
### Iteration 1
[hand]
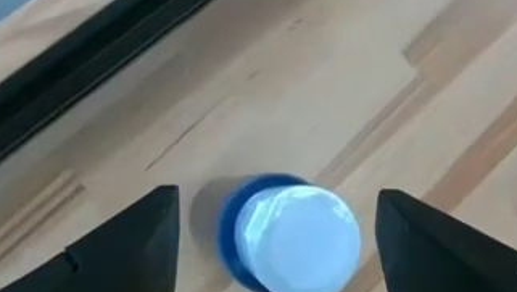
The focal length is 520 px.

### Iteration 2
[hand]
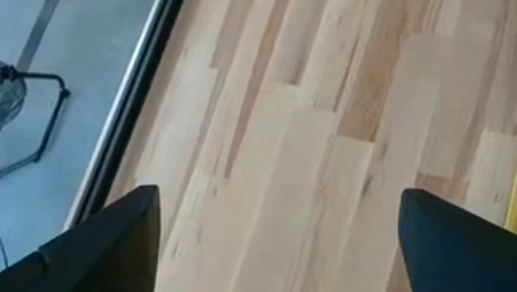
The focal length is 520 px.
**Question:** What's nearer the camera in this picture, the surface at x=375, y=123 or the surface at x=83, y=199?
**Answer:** surface at x=375, y=123

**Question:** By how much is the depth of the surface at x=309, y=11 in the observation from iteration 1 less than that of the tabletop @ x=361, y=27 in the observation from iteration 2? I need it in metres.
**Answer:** 0.308

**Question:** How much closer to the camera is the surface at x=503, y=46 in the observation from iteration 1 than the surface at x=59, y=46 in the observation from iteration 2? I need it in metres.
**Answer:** 1.686

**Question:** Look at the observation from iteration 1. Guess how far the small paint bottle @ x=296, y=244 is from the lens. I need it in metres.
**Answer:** 0.120

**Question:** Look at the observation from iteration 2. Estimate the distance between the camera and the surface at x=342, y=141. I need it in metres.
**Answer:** 0.511

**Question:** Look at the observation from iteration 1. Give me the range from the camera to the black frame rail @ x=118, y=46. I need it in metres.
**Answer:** 0.200

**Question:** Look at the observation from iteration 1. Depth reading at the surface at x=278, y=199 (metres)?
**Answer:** 0.121

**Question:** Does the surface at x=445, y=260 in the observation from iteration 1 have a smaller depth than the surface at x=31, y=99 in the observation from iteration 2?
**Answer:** Yes

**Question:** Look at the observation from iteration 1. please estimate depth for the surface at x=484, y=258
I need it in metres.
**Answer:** 0.075

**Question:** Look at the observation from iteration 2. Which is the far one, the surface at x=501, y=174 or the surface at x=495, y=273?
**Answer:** surface at x=501, y=174

